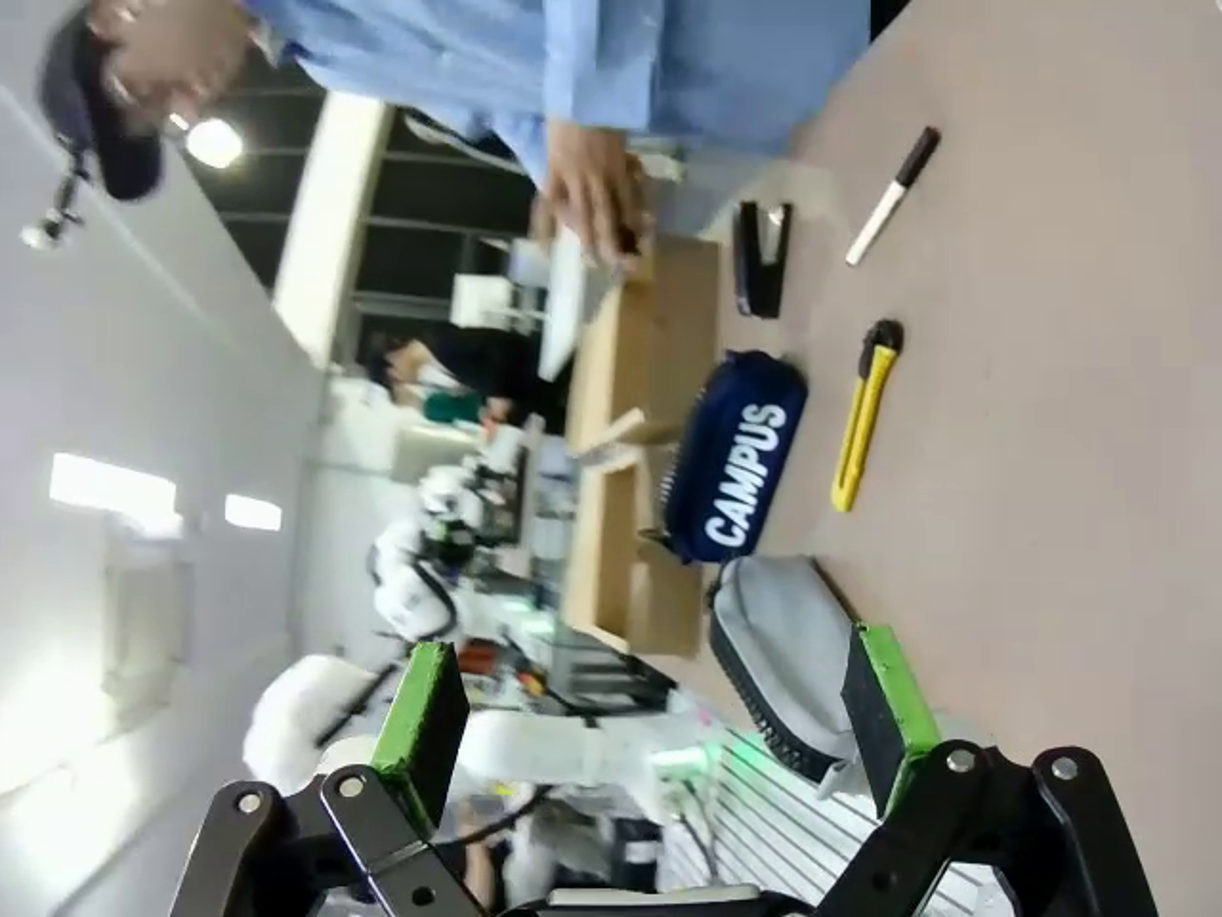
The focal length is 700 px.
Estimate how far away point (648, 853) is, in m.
2.191
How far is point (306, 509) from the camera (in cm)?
591.8
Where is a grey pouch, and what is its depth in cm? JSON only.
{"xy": [778, 629], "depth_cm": 48.6}
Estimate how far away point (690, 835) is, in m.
1.023
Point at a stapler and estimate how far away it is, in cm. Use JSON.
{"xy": [757, 266], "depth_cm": 64.8}
